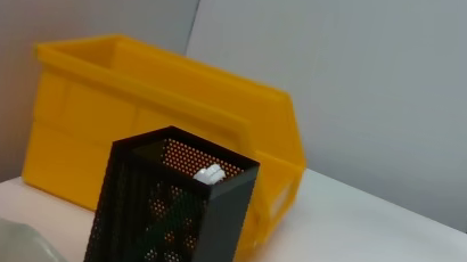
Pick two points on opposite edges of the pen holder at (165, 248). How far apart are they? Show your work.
Real span ≈ 9.5 cm
Opposite edges: (95, 216), (233, 256)
Apparent span = sqrt((233 - 95)^2 + (256 - 216)^2) = 144 px
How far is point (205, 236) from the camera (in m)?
0.406
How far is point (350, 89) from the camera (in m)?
0.849
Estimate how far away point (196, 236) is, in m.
0.397
